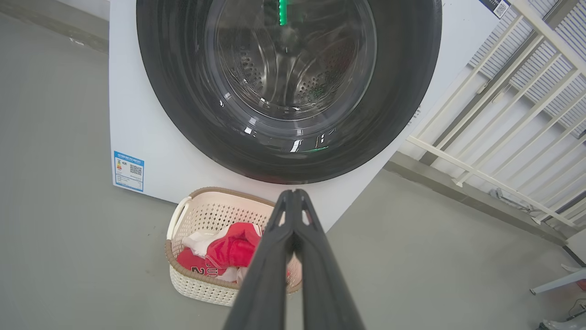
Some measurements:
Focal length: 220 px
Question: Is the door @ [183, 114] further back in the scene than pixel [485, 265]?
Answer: no

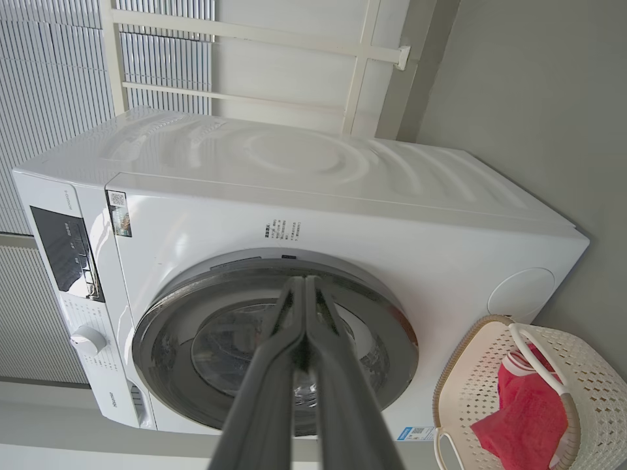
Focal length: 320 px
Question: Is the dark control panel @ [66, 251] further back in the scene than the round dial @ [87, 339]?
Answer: no

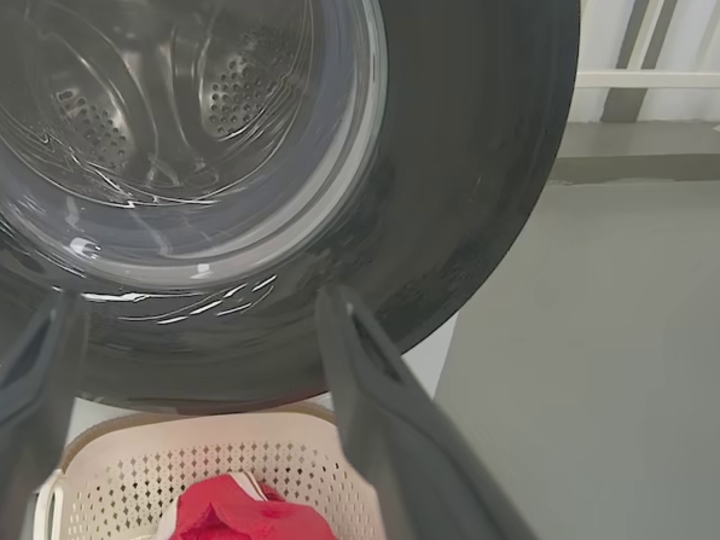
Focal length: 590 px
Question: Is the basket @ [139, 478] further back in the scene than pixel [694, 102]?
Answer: no

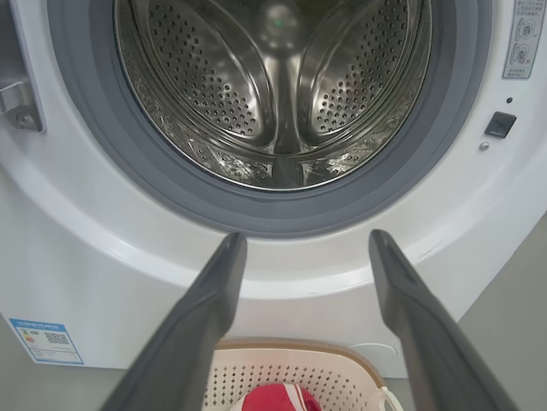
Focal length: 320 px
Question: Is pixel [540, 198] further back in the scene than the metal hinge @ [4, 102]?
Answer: yes

